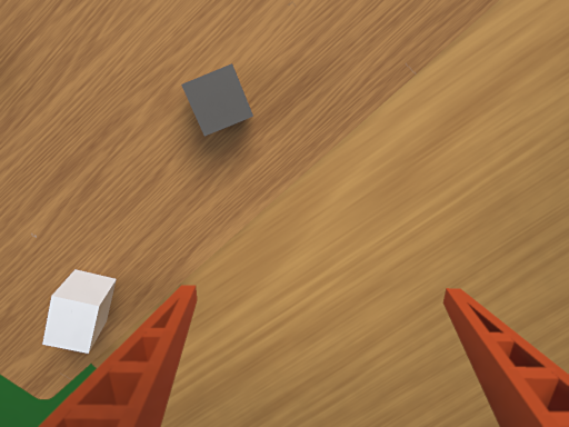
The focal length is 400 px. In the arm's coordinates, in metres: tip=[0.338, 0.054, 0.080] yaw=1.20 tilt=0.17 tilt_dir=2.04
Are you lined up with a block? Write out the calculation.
Block: at (218, 99)
Spot straight below the gripper: (278, 183)
Offset right in the image ≈ -0.036 m
Offset up in the image ≈ 0.055 m
Image right, in the arm's axes = (cos(yaw), sin(yaw)) = (cos(1.20), sin(1.20)) = (0.362, 0.932)
Image up, in the arm's axes = (-sin(yaw), cos(yaw)) = (-0.932, 0.362)
Move = offset right × image right + offset up × image up = -0.036 × (0.362, 0.932) + 0.055 × (-0.932, 0.362) = (-0.064, -0.014) m
Target = tip + move = (0.338, 0.054) + (-0.064, -0.014) = (0.274, 0.040) m
Length of the move = √((-0.064)² + (-0.014)²) = 0.066 m
Lined up (within 0.02 m)? 0.066 ≥ 0.02, so no
